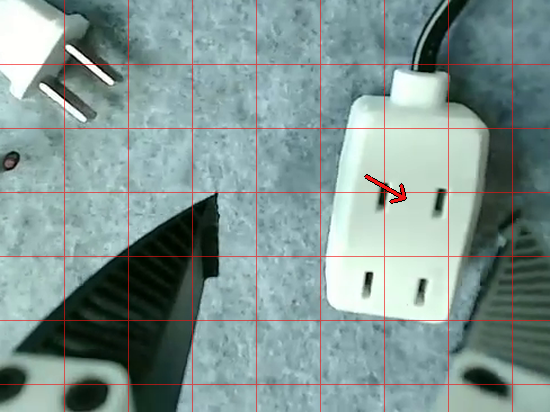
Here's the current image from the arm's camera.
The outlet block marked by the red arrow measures 0.030 metres across.
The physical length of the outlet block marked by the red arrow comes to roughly 0.055 metres.
